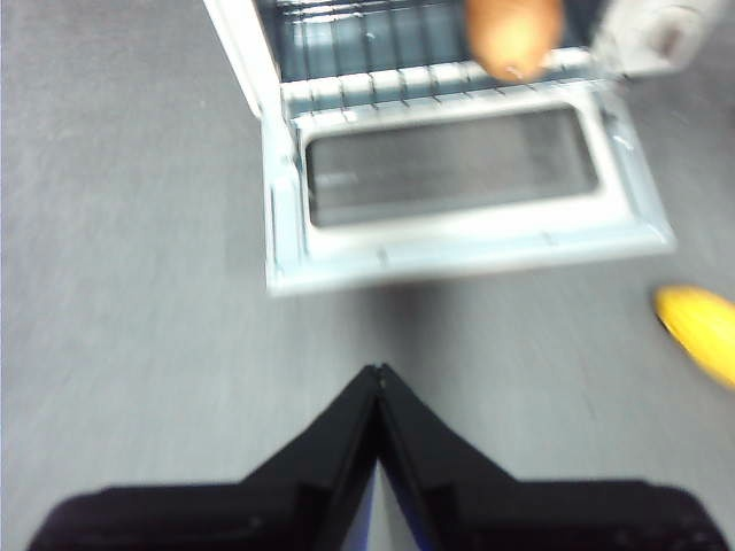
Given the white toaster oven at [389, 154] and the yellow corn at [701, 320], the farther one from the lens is the white toaster oven.
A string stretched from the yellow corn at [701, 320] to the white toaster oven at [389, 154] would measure 27.7cm.
